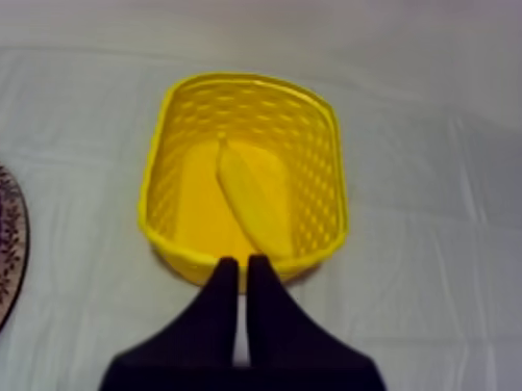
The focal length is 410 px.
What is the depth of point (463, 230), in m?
0.491
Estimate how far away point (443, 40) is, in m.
0.502
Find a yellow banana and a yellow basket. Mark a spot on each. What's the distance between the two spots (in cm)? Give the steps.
Yellow banana: pixel (251, 203), depth ≈ 45.7 cm
Yellow basket: pixel (314, 156), depth ≈ 44.0 cm
Offset across the image ≈ 8.6 cm
Depth offset = 45.7 - 44.0 = 1.7 cm
Straight-line distance = sqrt(offset across the image^2 + depth offset^2) = sqrt(8.6^2 + 1.7^2) = 8.8 cm
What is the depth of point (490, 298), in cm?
44.3
